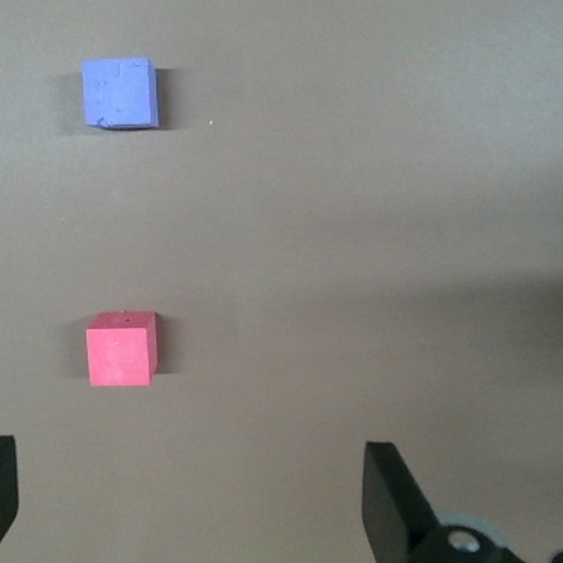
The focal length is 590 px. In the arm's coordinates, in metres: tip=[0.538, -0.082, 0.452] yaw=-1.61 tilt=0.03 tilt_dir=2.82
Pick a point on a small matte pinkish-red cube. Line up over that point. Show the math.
Small matte pinkish-red cube: at (123, 358)
Going straight down, the gripper lands at: (222, 260)
Error right in the image ≈ -0.098 m
Error up in the image ≈ -0.088 m
Image right, in the arm's axes = (cos(yaw), sin(yaw)) = (cos(-1.61), sin(-1.61)) = (-0.039, -0.999)
Image up, in the arm's axes = (-sin(yaw), cos(yaw)) = (0.999, -0.039)
Move = error right · image right + error up · image up = -0.098 · (-0.039, -0.999) + (-0.088) · (0.999, -0.039) = (-0.084, 0.101) m
Goal = tip + move = (0.538, -0.082) + (-0.084, 0.101) = (0.454, 0.019) m
Length of the move = √((-0.084)² + 0.101²) = 0.131 m
Already lined up (within 0.02 m)? 0.131 ≥ 0.02, so no
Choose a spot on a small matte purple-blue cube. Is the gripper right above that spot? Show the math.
Small matte purple-blue cube: at (120, 85)
Going straight down, the gripper lands at: (222, 260)
Error right in the image ≈ -0.087 m
Error up in the image ≈ 0.171 m
Image right, in the arm's axes = (cos(yaw), sin(yaw)) = (cos(-1.61), sin(-1.61)) = (-0.039, -0.999)
Image up, in the arm's axes = (-sin(yaw), cos(yaw)) = (0.999, -0.039)
Move = error right · image right + error up · image up = -0.087 · (-0.039, -0.999) + 0.171 · (0.999, -0.039) = (0.174, 0.080) m
Goal = tip + move = (0.538, -0.082) + (0.174, 0.080) = (0.712, -0.002) m
Length of the move = √(0.174² + 0.080²) = 0.192 m
Lined up (within 0.02 m)? 0.192 ≥ 0.02, so no
